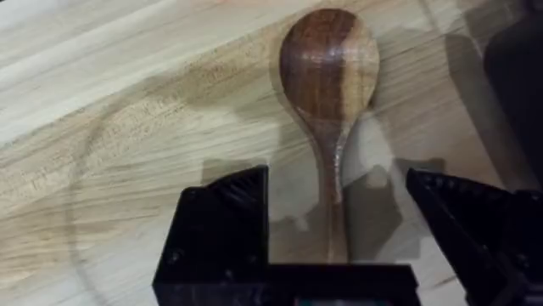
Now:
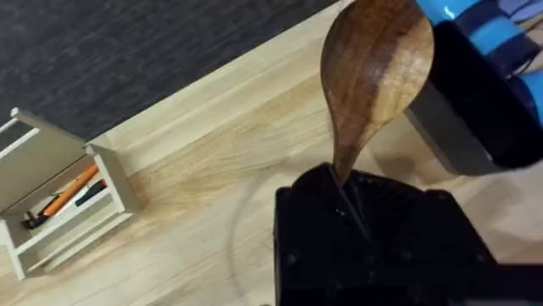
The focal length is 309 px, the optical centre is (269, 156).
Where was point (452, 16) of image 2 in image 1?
out of view
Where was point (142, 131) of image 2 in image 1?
out of view
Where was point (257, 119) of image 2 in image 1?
[189, 86]
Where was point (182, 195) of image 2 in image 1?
[25, 240]
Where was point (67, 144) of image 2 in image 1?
out of view
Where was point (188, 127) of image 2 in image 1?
[32, 91]
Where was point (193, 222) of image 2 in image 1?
[50, 294]
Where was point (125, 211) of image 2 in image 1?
out of view
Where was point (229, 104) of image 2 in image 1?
[127, 46]
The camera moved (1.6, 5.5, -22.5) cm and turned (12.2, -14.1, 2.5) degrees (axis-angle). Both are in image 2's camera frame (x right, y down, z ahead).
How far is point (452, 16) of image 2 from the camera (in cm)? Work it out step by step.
In image 1: out of view, so can't triangulate
Depth by eye ≈ 34.8 cm
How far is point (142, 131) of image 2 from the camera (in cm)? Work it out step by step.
In image 1: out of view, so can't triangulate
Depth by eye ≈ 49.8 cm
